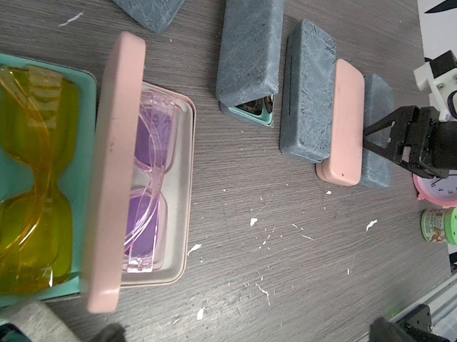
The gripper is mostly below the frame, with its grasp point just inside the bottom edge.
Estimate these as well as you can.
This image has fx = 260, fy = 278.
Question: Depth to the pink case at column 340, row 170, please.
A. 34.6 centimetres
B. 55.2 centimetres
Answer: A

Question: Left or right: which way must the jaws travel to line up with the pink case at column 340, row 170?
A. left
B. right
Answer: B

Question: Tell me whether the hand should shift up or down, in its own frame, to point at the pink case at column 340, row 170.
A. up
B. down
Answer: B

